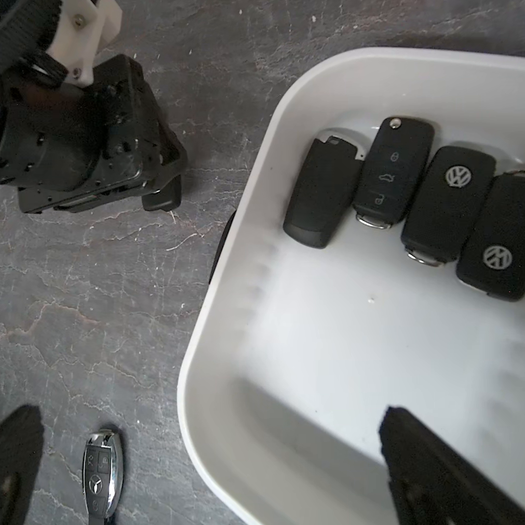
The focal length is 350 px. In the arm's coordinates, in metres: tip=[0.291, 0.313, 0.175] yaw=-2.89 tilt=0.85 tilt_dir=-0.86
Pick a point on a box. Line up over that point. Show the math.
Box: pixel (357, 342)
Spot straight below the gripper: (323, 368)
Error right in the image ≈ 0.023 m
Error up in the image ≈ 0.017 m
Image right, in the arm's axes = (cos(yaw), sin(yaw)) = (cos(-2.89), sin(-2.89)) = (-0.969, -0.249)
Image up, in the arm's axes = (-sin(yaw), cos(yaw)) = (0.249, -0.969)
Move = error right × image right + error up × image up = 0.023 × (-0.969, -0.249) + 0.017 × (0.249, -0.969) = (-0.018, -0.022) m
Target = tip + move = (0.291, 0.313) + (-0.018, -0.022) = (0.273, 0.291) m
Length of the move = √((-0.018)² + (-0.022)²) = 0.028 m
Already lined up (within 0.02 m)? 0.028 ≥ 0.02, so no
